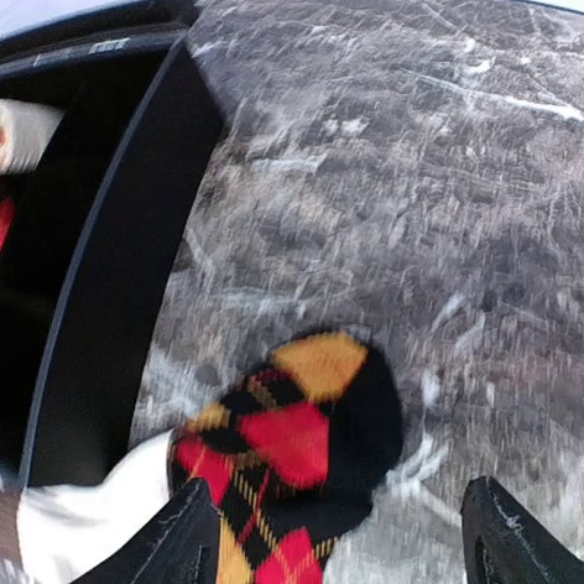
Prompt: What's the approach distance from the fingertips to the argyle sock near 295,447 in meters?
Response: 0.062

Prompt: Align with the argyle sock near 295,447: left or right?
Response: left

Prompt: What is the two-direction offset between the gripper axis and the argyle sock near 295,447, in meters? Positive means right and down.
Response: -0.019, 0.046

